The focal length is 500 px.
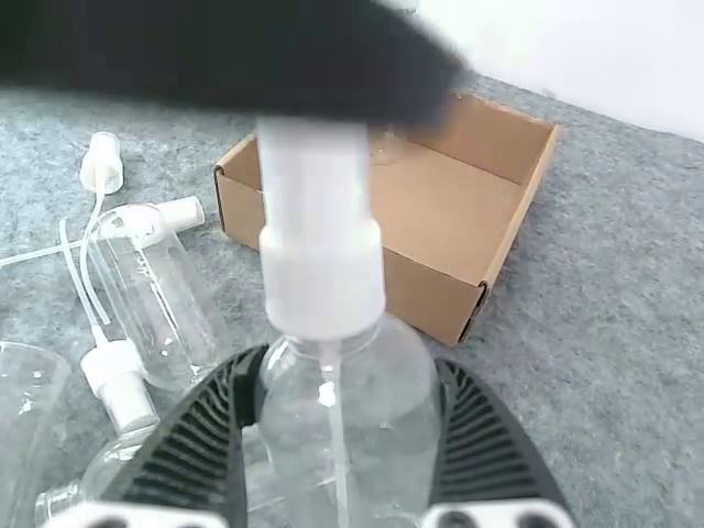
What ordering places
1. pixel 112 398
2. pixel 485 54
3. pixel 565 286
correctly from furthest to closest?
1. pixel 485 54
2. pixel 565 286
3. pixel 112 398

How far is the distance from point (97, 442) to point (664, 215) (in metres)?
0.439

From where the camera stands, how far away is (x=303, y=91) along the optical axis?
60mm

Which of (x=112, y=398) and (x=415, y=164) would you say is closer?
(x=112, y=398)

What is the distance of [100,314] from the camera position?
0.282 meters

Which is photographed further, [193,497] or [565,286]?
[565,286]

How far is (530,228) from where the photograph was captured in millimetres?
385

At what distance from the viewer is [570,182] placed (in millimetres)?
425

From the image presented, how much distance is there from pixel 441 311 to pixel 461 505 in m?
0.216

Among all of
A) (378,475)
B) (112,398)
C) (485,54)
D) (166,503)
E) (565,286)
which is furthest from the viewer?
(485,54)

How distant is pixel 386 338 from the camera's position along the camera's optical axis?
0.114 meters

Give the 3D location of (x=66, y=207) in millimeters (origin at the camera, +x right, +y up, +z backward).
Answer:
(-185, 36, -330)

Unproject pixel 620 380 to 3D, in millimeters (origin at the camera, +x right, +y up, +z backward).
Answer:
(172, -75, -314)

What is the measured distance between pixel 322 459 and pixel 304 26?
0.302 ft

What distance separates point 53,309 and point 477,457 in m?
0.267

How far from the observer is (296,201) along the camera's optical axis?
8.8 cm

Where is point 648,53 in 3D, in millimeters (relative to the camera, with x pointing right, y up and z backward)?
(263, 182, -436)

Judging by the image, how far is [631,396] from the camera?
1.015 ft

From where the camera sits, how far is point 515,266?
1.180 feet

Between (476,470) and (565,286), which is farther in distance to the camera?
(565,286)

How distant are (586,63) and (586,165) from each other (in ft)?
0.337

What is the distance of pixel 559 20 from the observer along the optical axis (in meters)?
0.449

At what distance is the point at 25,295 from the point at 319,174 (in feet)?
0.879
